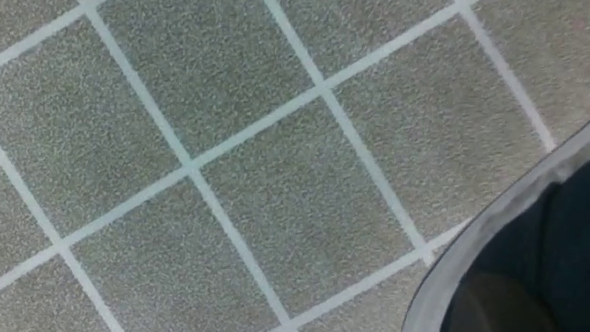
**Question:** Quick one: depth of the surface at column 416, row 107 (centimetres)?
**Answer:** 21.0 centimetres

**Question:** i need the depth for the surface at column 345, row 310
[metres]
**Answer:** 0.216 metres

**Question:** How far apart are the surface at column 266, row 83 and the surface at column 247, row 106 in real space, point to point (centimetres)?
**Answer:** 0.8 centimetres

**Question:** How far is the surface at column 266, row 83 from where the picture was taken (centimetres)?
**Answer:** 20.6 centimetres

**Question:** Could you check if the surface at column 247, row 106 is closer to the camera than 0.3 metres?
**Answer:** yes

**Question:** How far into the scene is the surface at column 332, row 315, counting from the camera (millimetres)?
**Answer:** 216 millimetres

